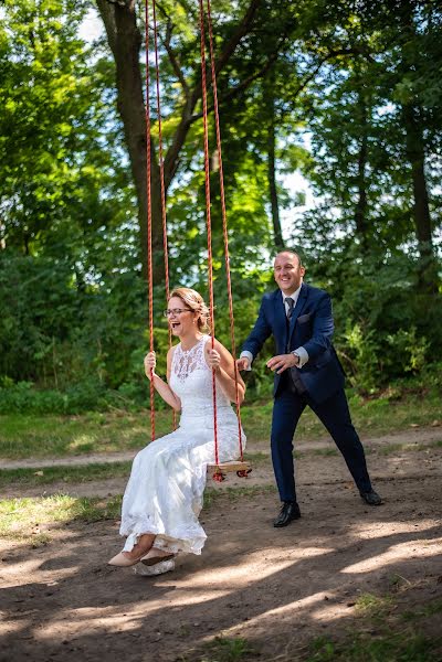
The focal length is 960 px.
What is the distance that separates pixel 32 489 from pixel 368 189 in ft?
34.0

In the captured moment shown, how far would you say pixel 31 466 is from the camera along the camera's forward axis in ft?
36.6

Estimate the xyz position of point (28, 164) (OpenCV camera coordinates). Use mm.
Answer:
(-4957, -4275, 24641)

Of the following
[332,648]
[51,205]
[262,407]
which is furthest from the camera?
[51,205]

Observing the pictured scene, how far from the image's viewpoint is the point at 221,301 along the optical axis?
16047mm

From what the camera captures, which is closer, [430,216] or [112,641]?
[112,641]

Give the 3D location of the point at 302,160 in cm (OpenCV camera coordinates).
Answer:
(207, -436, 2447)

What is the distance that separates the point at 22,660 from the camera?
468cm

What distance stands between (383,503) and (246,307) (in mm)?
8601

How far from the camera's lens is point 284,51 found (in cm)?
1980

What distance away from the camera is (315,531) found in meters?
6.61

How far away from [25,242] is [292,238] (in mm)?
11884

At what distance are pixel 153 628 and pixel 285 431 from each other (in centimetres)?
213

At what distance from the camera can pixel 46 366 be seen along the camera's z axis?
17719 millimetres

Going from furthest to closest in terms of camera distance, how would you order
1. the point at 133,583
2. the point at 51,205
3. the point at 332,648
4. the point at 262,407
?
the point at 51,205 > the point at 262,407 > the point at 133,583 > the point at 332,648

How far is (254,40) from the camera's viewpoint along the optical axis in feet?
65.3

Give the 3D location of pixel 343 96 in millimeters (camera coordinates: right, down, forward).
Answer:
(2174, -4180, 17062)

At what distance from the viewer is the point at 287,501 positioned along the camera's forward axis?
6.94m

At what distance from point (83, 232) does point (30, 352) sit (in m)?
6.22

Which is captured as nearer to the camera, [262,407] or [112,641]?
[112,641]

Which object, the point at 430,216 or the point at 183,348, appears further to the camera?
the point at 430,216

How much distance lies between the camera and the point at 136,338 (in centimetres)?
1678

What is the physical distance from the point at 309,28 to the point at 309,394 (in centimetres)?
1307
